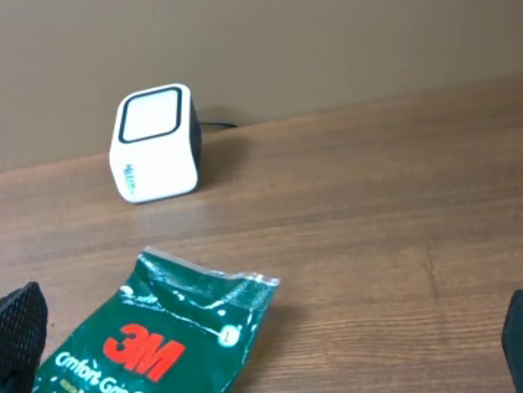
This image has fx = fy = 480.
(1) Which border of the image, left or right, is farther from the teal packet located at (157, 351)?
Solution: right
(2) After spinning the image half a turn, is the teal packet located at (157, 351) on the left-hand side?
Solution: no
